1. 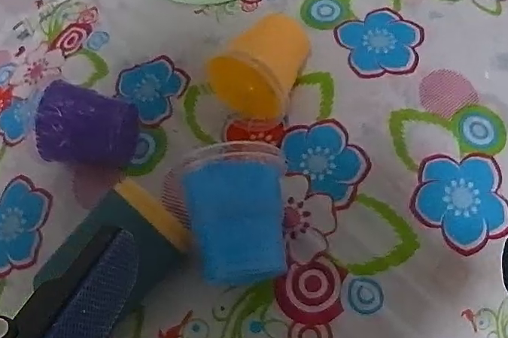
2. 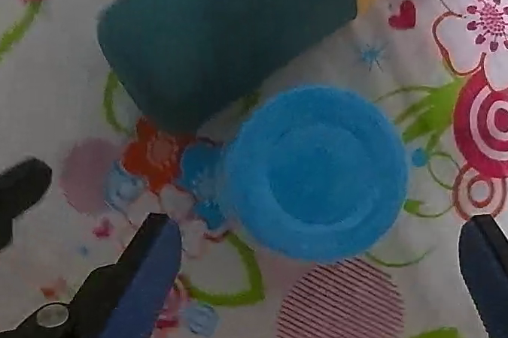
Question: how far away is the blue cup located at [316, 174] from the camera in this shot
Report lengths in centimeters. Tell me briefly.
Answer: Approximately 13.5 cm.

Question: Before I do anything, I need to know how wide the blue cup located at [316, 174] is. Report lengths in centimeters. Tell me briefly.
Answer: 5.3 cm, roughly.

